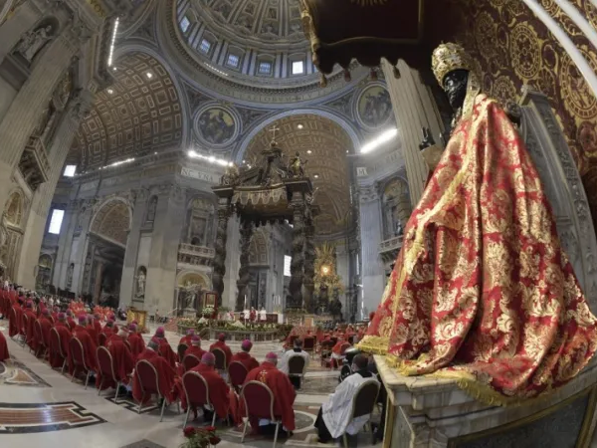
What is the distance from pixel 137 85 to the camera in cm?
2147

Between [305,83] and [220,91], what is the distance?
20.2 feet

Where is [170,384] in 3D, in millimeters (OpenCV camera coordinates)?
(-1463, 1836, 3681)

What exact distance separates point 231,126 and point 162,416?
22626 millimetres

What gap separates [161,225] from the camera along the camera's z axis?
20796 millimetres

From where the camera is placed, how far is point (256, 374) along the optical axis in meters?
3.10

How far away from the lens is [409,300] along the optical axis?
1.35 meters

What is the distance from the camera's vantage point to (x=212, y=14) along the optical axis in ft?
73.9

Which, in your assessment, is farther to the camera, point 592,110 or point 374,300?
point 374,300

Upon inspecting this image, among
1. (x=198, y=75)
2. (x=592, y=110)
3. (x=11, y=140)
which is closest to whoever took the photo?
(x=592, y=110)

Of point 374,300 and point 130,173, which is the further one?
point 130,173

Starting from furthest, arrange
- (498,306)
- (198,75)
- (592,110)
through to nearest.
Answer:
(198,75) → (592,110) → (498,306)

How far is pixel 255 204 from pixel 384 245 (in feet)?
27.8

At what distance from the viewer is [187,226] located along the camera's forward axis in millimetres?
21766

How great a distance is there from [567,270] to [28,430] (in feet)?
12.0

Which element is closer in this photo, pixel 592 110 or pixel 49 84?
pixel 592 110

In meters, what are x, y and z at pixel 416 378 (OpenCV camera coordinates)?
(0.38, 0.49, 1.05)

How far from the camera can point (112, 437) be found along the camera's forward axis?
2.61 meters

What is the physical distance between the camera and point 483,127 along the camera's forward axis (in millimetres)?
1680

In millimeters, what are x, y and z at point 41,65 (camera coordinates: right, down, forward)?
(-8947, -5517, 11095)

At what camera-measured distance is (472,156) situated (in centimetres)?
160

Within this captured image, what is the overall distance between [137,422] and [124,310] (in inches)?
723

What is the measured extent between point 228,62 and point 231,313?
63.2ft
